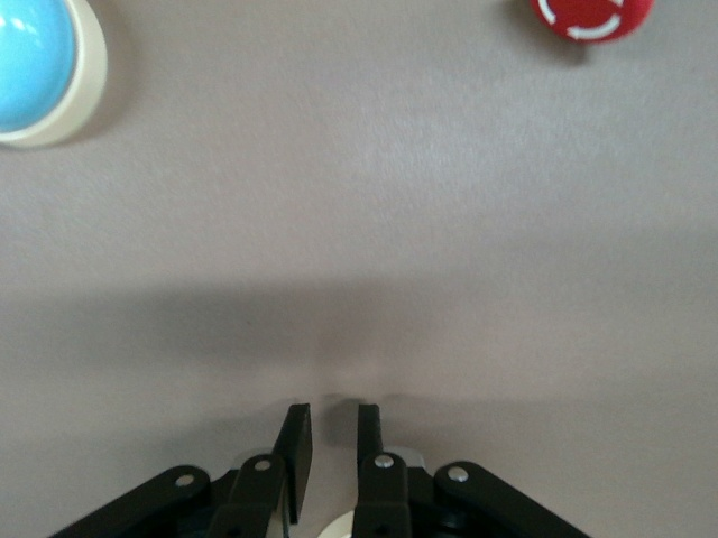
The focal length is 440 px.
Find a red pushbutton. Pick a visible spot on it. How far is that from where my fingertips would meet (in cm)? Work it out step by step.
Where the fingertips would meet: pixel (333, 428), depth ≈ 16.4 cm
Red pushbutton: pixel (587, 21), depth ≈ 13.7 cm
Ahead = object depth − fingertip depth = 13.7 − 16.4 = -2.7 cm
Right of the fingertips ≈ 8.3 cm
Down from the fingertips ≈ -13.9 cm
Total distance = √(ahead² + right² + down²) = √((-2.7)² + 8.3² + (-13.9)²) = 16.4 cm
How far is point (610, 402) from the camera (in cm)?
16.6
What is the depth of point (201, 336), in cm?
16.7
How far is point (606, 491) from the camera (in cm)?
17.0
